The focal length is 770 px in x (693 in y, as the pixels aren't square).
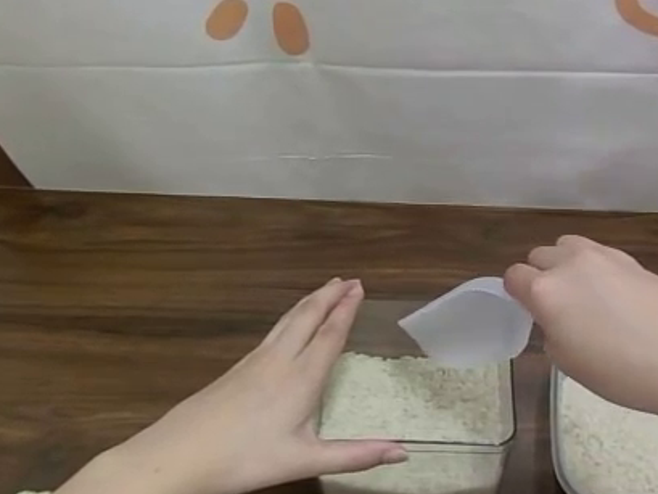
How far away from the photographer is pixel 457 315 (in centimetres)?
43.5

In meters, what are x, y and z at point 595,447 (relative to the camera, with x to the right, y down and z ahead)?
(0.173, 0.146, 0.490)

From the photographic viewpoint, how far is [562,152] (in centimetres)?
60.8

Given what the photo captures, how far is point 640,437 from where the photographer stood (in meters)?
0.489

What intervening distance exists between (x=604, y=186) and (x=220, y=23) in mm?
343

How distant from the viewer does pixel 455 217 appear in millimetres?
667

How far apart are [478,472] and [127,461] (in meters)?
0.191

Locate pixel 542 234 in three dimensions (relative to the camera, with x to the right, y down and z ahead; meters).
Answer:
(0.186, -0.012, 0.656)

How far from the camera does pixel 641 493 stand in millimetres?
459

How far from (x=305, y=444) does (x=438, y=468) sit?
0.341 feet

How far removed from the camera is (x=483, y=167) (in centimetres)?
63.2

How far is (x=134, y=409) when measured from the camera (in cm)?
56.4

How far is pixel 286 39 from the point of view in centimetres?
54.7

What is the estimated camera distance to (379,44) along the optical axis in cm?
54.1

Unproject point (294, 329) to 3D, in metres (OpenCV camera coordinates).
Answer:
(-0.017, 0.049, 0.431)
